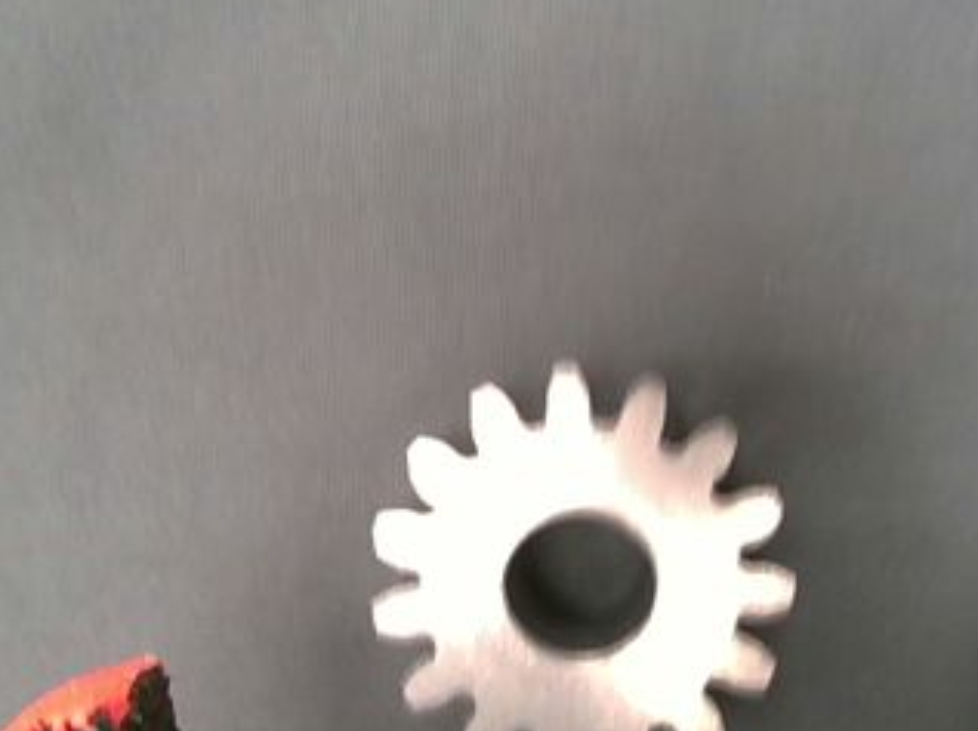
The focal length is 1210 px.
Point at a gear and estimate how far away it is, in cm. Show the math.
Pixel: (559, 467)
Opposite edges: (414, 579), (794, 579)
Size in pixels = 794 − 414 = 380 px
True size ≈ 3.8 cm
Distance from the camera = focal length × true size ÷ size in pixels = 1210 × 3.8 ÷ 380 = 12.1 cm
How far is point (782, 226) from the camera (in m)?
0.144
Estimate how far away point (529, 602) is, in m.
0.140
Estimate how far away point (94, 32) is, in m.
0.145
